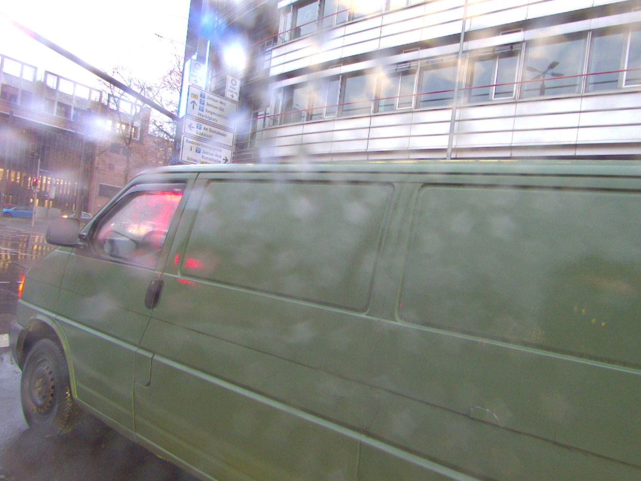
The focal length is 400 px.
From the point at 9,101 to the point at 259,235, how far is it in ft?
245

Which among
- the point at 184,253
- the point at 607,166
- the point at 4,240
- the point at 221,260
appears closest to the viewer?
the point at 607,166

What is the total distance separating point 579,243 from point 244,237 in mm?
1367

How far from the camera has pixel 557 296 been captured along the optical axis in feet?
3.96

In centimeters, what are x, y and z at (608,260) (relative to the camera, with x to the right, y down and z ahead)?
(90, 6, 118)

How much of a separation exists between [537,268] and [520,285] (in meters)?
0.07

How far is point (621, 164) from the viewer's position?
4.06 feet

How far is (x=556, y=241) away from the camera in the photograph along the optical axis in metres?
1.13

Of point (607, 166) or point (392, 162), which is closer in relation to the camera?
point (607, 166)

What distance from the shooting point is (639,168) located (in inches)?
44.6

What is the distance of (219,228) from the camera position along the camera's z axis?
2.06 meters

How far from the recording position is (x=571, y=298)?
1.18 metres

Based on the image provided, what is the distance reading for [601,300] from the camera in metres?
1.04

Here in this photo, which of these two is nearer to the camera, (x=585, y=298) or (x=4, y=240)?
(x=585, y=298)

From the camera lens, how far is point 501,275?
1170 mm

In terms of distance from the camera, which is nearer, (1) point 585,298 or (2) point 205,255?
(1) point 585,298

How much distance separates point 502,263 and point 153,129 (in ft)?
53.2

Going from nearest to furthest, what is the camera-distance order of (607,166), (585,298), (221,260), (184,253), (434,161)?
(585,298), (607,166), (434,161), (221,260), (184,253)

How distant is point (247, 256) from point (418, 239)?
30.1 inches

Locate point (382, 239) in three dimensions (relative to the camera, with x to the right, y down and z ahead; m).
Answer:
(0.22, 0.00, 1.41)

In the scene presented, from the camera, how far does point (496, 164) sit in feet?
4.91

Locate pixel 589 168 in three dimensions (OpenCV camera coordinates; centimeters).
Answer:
(88, -23, 125)

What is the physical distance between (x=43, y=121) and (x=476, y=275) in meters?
71.4
